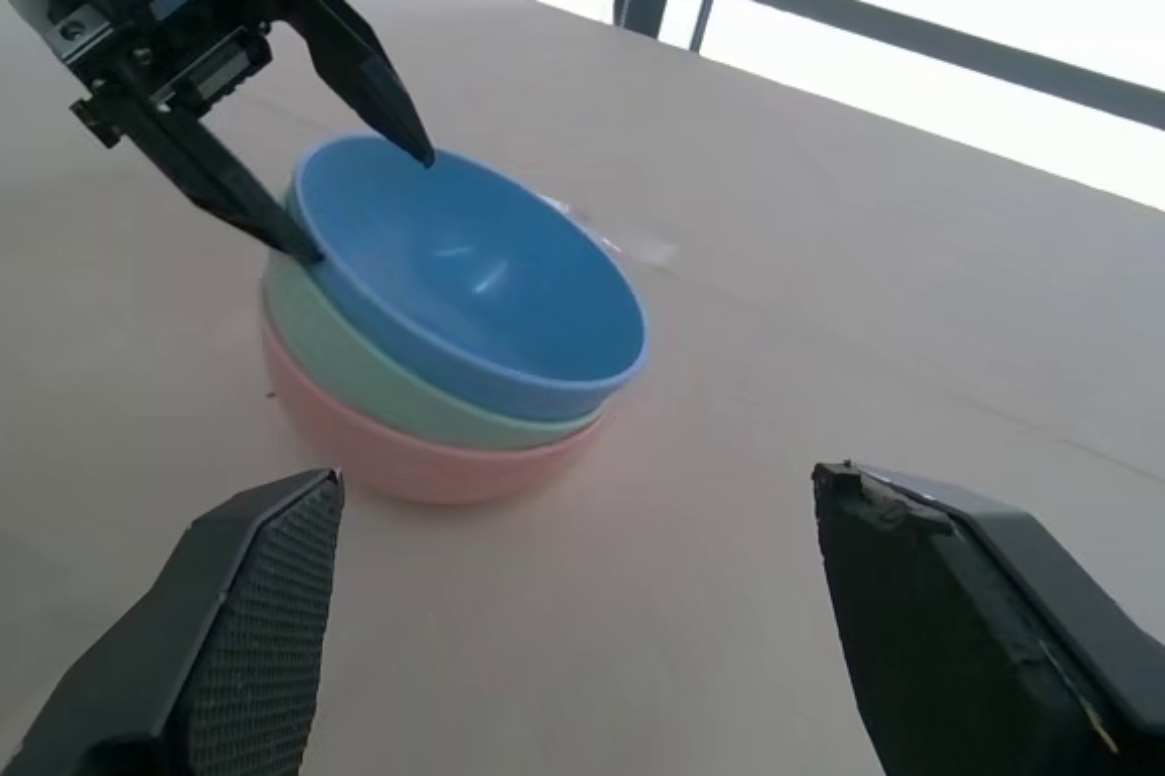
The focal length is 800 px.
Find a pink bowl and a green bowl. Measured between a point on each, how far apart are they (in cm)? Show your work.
Pink bowl: at (402, 466), depth ≈ 25.9 cm
Green bowl: at (343, 361), depth ≈ 24.1 cm
Gap in the image plane ≈ 3.6 cm
Depth gap = 25.9 − 24.1 = 1.8 cm
Straight-line distance = √(gap in the image plane² + depth gap²) = √(3.6² + 1.8²) = 4.0 cm
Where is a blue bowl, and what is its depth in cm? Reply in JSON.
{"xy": [450, 265], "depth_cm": 33.1}
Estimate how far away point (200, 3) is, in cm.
22.6
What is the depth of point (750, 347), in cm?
40.0
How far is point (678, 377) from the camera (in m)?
0.370
